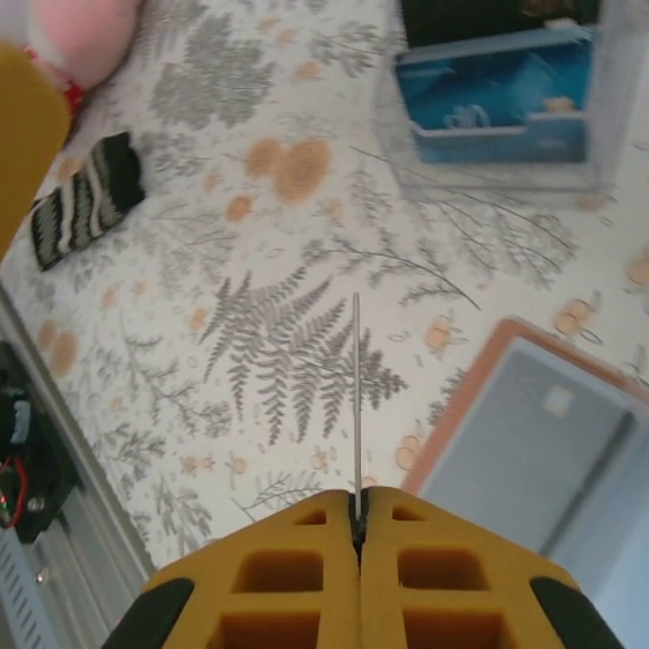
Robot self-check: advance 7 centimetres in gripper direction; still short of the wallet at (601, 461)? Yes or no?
yes

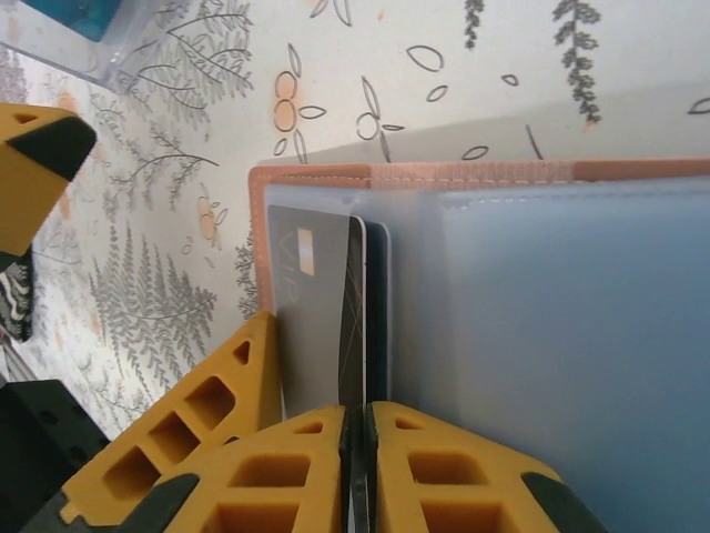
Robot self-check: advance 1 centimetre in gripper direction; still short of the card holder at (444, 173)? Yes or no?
yes

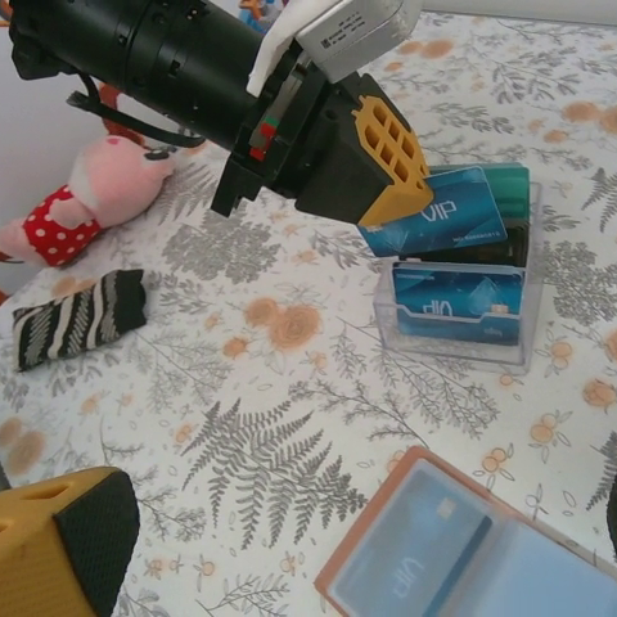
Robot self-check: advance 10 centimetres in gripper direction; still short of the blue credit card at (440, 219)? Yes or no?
yes

